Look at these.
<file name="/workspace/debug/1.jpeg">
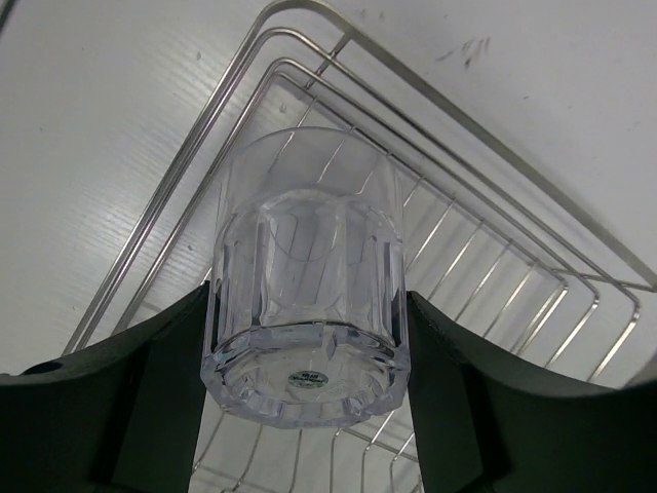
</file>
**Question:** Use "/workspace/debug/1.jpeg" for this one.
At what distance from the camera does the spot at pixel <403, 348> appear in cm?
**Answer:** I'd estimate 12.4 cm.

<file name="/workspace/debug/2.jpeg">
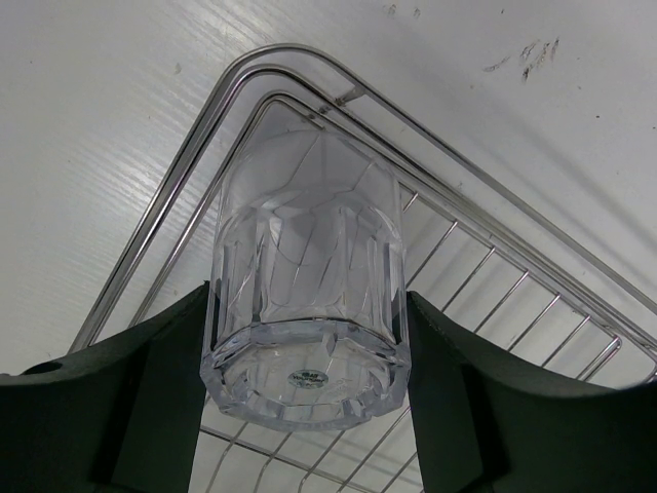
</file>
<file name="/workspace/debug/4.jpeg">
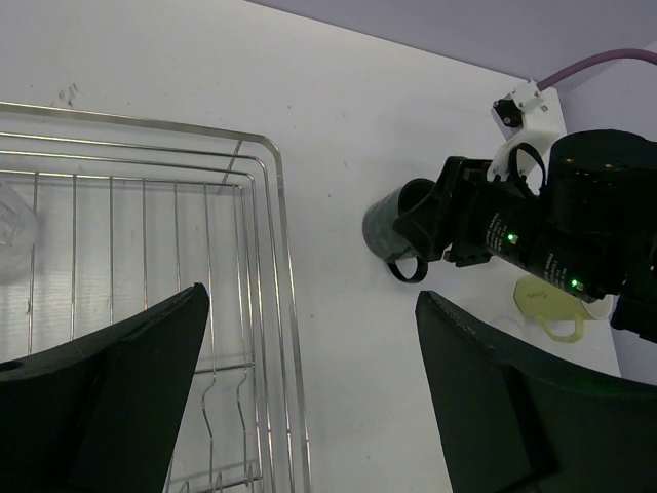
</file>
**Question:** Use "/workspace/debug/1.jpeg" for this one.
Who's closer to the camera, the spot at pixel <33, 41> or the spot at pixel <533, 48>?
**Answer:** I'd say the spot at pixel <33, 41>.

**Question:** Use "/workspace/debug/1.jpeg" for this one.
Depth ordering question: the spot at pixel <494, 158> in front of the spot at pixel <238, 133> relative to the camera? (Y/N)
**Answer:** N

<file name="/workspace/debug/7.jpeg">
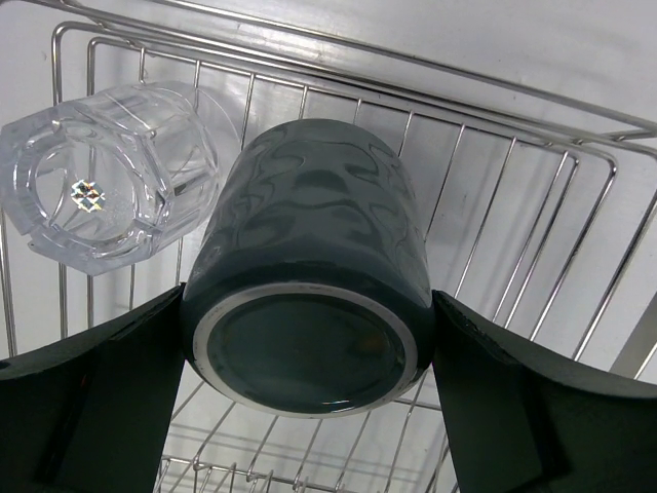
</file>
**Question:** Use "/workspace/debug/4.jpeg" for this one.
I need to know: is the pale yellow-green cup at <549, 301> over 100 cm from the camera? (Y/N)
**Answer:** N

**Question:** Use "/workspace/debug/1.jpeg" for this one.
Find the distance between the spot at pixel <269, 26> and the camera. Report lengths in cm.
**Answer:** The camera is 25.5 cm from the spot at pixel <269, 26>.

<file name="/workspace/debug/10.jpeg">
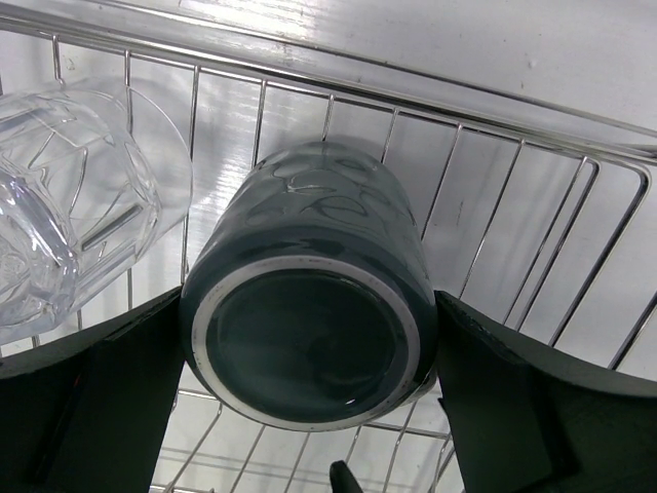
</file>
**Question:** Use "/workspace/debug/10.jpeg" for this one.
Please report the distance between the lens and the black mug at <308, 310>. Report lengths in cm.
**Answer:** Close to 10.7 cm.

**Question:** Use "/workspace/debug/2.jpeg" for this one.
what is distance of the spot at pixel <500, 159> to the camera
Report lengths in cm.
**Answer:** About 23.6 cm.

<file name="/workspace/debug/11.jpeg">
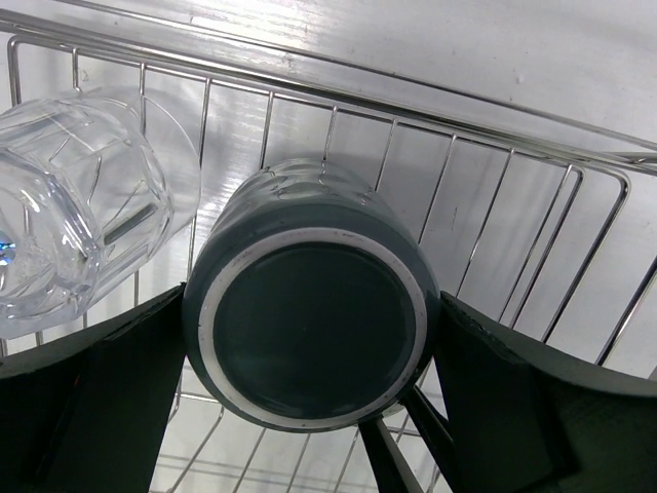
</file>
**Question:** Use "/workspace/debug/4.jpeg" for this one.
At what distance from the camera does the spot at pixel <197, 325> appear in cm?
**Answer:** The spot at pixel <197, 325> sits about 14.0 cm away.

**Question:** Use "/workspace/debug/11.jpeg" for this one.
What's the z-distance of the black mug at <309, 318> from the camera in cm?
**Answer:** Around 11.6 cm.

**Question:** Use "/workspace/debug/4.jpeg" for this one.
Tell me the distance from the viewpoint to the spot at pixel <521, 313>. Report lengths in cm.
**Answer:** Around 63.4 cm.

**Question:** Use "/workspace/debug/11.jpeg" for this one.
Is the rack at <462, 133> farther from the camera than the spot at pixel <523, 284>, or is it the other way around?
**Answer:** It's the spot at pixel <523, 284>.

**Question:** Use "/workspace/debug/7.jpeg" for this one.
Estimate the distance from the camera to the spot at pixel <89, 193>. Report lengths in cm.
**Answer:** It's roughly 15.4 cm from the lens.

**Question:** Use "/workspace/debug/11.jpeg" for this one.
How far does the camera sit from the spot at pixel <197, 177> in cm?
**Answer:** That's 22.8 cm.

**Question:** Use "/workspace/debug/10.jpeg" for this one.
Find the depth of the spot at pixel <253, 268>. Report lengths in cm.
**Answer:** I'd estimate 10.2 cm.

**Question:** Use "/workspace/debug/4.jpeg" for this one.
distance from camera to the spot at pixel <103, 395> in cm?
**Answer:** Roughly 8.1 cm.

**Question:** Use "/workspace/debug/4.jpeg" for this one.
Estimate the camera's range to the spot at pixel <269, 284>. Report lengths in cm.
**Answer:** It's about 46.1 cm away.

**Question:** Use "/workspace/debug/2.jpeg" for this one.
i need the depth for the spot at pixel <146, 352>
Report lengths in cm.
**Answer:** The depth is 8.6 cm.

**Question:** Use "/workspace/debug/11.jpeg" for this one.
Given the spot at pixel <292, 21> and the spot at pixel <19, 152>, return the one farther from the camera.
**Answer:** The spot at pixel <292, 21> is deeper.

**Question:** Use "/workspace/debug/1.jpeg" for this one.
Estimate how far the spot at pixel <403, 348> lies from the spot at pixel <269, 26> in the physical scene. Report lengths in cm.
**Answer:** About 22.5 cm.

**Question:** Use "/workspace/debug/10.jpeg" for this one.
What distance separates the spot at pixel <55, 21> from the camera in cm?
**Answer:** Depth: 18.7 cm.

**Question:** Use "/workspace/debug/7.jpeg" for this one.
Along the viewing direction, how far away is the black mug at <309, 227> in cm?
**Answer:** The camera is 11.3 cm from the black mug at <309, 227>.

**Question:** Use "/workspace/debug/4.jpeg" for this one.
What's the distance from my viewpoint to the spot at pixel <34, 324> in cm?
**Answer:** Around 35.5 cm.

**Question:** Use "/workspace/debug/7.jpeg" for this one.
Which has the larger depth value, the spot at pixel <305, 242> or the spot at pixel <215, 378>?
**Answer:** The spot at pixel <215, 378> is the more distant one.

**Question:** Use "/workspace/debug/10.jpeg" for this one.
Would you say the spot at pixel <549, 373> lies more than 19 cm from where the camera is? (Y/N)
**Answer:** N

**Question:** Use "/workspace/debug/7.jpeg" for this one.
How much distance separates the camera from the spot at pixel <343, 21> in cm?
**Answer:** About 22.7 cm.

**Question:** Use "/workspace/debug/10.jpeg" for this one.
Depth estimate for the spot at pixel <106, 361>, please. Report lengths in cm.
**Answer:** I'd say 9.0 cm.

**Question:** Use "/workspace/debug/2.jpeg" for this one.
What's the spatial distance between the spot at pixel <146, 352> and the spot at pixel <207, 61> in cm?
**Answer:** Best guess: 16.0 cm.

